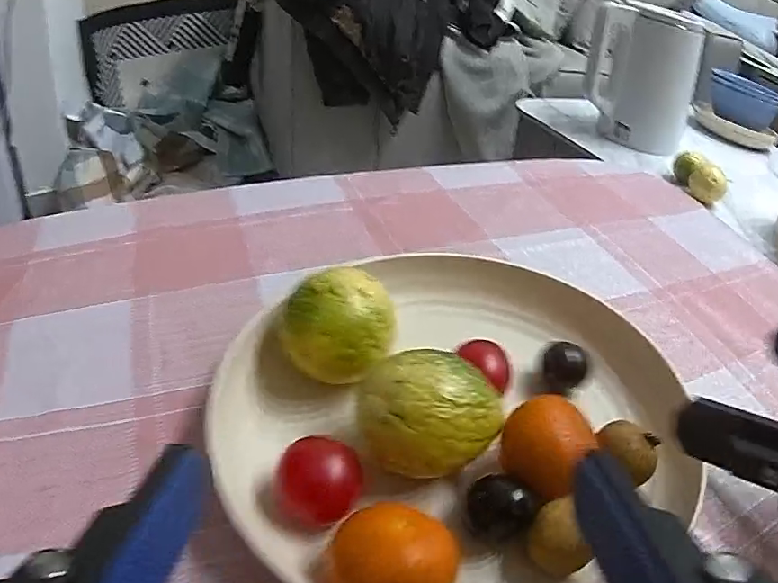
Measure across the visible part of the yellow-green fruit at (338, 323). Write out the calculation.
Physical span: about 4.8 cm
Endpoints: (296, 366), (380, 282)
Span in pixels = sqrt((380 - 296)^2 + (366 - 282)^2) = 119 px
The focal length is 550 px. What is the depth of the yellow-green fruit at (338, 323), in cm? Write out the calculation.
Depth = focal length * physical span / span in pixels = 550 * 4.8 / 119 = 22.2 cm
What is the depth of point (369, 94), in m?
1.00
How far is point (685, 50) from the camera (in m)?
0.67
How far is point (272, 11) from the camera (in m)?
1.07
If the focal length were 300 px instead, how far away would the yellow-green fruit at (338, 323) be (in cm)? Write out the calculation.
Depth = focal length * physical span / span in pixels = 300 * 4.8 / 119 = 12.1 cm
